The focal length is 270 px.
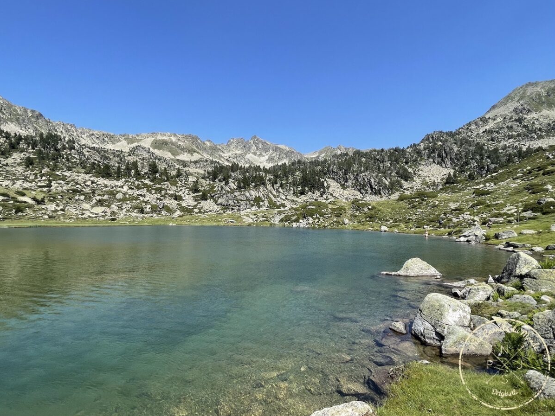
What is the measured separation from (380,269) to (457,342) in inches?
1133

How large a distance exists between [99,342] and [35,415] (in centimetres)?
769

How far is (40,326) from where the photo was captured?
2189 centimetres

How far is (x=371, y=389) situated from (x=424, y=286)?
2603 centimetres

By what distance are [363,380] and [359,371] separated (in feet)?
3.23

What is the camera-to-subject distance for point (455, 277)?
132 feet

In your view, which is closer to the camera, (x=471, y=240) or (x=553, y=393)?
(x=553, y=393)

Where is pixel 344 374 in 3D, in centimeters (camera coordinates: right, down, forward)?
(391, 981, 1582)

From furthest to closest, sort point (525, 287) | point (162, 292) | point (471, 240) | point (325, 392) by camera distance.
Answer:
point (471, 240) > point (162, 292) > point (525, 287) > point (325, 392)

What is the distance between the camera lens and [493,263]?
1904 inches

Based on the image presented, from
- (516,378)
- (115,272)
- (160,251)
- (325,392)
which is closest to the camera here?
(516,378)

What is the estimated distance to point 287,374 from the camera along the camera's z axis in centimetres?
1584

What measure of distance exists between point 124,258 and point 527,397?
58711 mm

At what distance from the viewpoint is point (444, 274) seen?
4260 cm

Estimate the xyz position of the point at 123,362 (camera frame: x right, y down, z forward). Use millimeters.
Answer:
(-9715, 9805, 16943)

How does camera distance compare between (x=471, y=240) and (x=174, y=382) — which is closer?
(x=174, y=382)

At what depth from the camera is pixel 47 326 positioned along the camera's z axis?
21.8 m

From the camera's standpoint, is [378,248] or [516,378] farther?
[378,248]

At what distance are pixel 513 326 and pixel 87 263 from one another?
187ft

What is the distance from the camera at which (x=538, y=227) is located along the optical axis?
7140 cm

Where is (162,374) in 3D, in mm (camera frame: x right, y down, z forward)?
(-6794, 9800, 15804)

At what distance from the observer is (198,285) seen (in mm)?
35364

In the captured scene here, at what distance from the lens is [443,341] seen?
18844 mm
